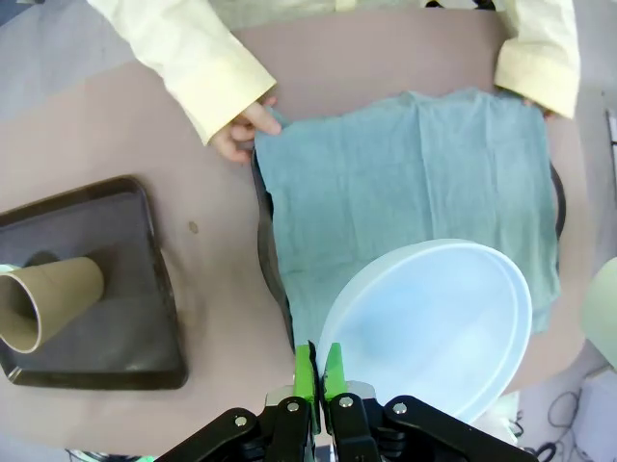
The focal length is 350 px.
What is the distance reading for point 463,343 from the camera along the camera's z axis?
0.180 metres

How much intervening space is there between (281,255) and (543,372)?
1.582 feet

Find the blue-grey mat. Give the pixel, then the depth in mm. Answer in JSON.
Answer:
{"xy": [405, 202], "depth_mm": 413}

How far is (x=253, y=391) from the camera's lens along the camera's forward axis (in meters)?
0.451

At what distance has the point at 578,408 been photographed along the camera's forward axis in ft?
4.973

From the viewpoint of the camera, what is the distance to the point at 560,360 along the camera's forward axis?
1.526 ft

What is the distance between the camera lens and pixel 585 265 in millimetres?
443

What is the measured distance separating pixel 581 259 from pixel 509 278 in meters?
0.442

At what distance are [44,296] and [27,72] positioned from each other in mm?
1685

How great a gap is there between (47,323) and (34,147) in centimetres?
28.8

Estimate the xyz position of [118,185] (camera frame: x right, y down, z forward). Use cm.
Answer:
(-23.5, -6.4, 39.0)

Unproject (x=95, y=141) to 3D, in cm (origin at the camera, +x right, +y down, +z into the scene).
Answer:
(-28.3, -12.9, 39.9)

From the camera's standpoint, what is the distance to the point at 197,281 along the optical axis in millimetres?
428

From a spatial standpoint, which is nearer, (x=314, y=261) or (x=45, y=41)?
(x=314, y=261)

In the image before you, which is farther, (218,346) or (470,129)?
(218,346)

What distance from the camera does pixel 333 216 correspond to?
1.353 ft

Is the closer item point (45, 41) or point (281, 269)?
point (281, 269)

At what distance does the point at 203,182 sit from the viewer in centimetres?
41.2
